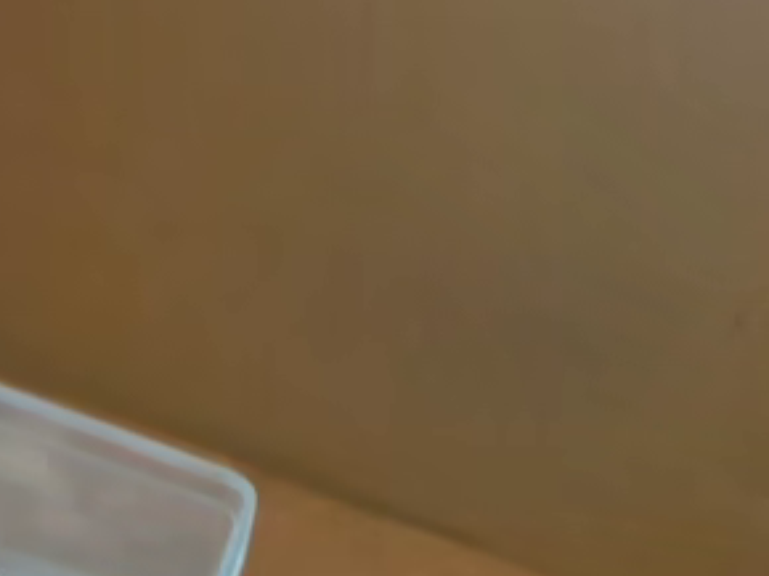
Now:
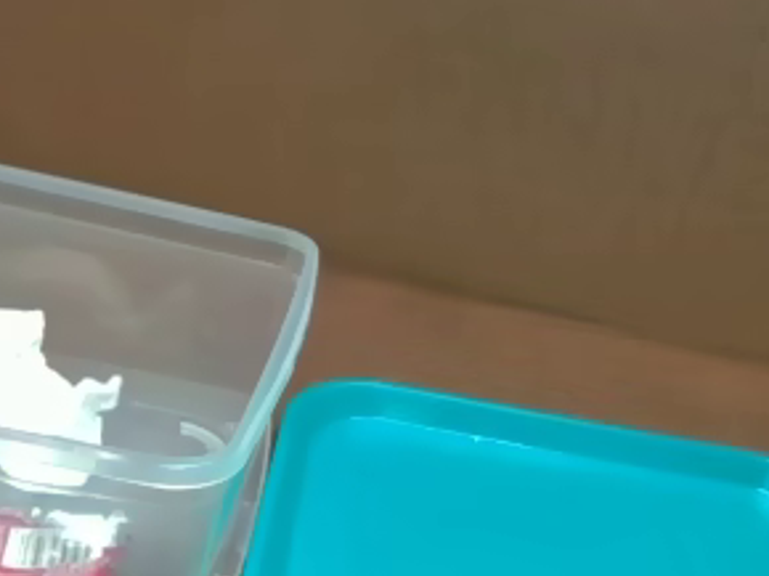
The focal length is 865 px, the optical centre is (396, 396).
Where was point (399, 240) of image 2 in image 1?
[331, 455]
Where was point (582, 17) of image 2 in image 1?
[516, 294]
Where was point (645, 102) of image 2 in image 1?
[564, 371]
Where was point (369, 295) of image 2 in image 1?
[298, 505]
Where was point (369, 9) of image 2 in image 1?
[334, 258]
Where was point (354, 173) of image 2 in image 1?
[298, 392]
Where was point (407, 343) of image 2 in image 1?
[324, 560]
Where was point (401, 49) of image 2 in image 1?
[357, 294]
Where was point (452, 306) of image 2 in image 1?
[371, 524]
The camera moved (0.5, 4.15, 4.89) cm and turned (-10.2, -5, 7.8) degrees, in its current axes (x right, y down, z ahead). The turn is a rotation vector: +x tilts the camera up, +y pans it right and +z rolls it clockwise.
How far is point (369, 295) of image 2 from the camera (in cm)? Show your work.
In image 1: (298, 505)
Lens distortion: small
Corrected for the turn = (298, 505) rotated by (10.2, 5, -7.8) degrees = (379, 358)
Disparity in y = 358 - 295 = 63 px
Pixels from centre = 358 - 396 = -38 px
Depth = (focal length * move down - pixels from centre * move ahead) / disparity = (865 * 4.15 - (-38) * 4.89) / 63 = (3589.75 - (-185.82)) / 63 = 3775.57 / 63 = 59.9 cm
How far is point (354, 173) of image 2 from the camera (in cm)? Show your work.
In image 1: (298, 392)
Lens distortion: small
Corrected for the turn = (298, 392) rotated by (10.2, 5, -7.8) degrees = (363, 246)
Disparity in y = 246 - 173 = 73 px
Pixels from centre = 246 - 396 = -150 px
Depth = (focal length * move down - pixels from centre * move ahead) / disparity = (865 * 4.15 - (-150) * 4.89) / 73 = (3589.75 - (-733.5)) / 73 = 4323.25 / 73 = 59.2 cm
